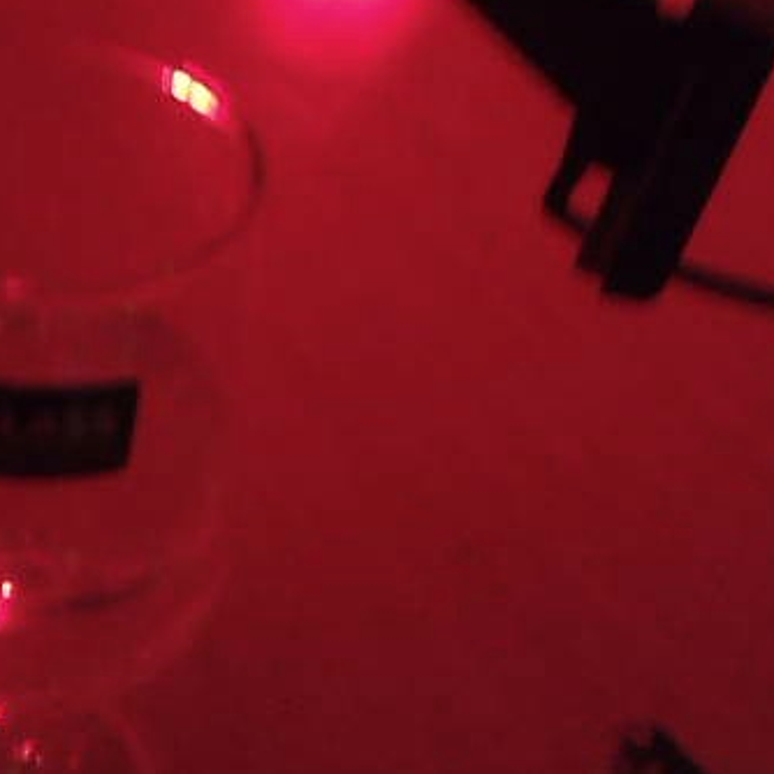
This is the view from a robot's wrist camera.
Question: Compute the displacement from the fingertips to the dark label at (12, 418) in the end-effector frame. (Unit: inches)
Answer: left by 1.0, up by 0.3 and forward by 1.5

